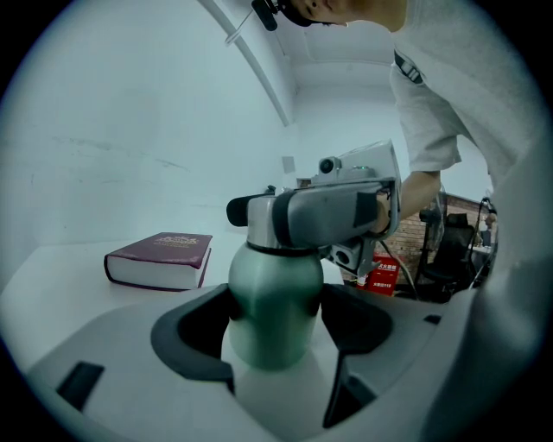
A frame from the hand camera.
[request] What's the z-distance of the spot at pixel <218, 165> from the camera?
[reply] 648 mm
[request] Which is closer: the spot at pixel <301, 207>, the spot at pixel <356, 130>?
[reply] The spot at pixel <301, 207>
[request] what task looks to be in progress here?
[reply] Someone seems to be using grippers to handle a green container.
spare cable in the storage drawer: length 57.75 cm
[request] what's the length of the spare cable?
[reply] 57.75 cm
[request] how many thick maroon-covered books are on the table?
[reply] One
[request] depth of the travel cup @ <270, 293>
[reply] 77 mm
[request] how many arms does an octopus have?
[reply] Eight
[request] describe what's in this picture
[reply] A fisheye view of a white table with a maroon book and a rounded green container between dark gripper jaws, with a person in a white shirt holding a grey device behind it.
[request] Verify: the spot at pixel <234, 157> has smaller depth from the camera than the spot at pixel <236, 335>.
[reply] No
